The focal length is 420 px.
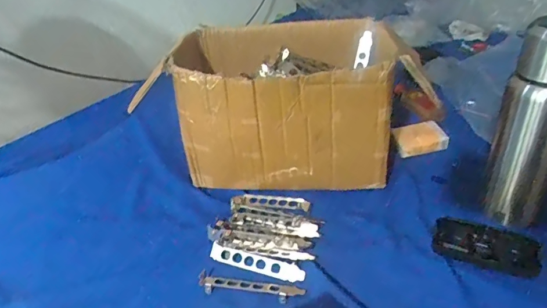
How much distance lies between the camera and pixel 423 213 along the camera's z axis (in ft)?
1.857

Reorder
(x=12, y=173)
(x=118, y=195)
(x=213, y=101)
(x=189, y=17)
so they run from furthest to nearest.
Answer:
(x=189, y=17) → (x=12, y=173) → (x=118, y=195) → (x=213, y=101)

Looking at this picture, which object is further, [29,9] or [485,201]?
[29,9]

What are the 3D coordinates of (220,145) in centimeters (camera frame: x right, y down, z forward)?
(-7.2, -1.1, 57.2)

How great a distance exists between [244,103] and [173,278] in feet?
0.759

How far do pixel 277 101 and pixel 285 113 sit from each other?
0.020 m

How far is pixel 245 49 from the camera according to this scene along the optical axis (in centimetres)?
68.9

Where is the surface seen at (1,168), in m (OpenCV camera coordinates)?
(-0.501, 0.026, 0.774)

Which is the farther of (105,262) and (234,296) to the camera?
(105,262)

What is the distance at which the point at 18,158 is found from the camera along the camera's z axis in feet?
2.619

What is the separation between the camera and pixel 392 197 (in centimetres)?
58.9

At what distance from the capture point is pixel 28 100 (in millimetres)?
1049

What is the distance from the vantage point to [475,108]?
740 mm

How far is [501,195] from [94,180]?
60.9 cm

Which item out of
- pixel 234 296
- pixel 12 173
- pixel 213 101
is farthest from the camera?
pixel 12 173

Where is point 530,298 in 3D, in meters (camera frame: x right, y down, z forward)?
(0.267, 0.150, 0.436)

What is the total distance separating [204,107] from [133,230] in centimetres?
20.0

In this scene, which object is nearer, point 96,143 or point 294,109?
point 294,109

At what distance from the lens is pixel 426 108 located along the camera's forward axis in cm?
78.6

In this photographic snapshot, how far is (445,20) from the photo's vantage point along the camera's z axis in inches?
45.26

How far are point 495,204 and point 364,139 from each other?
18.5 centimetres

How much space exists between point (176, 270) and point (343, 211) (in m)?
0.234

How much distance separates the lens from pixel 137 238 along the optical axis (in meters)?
0.572
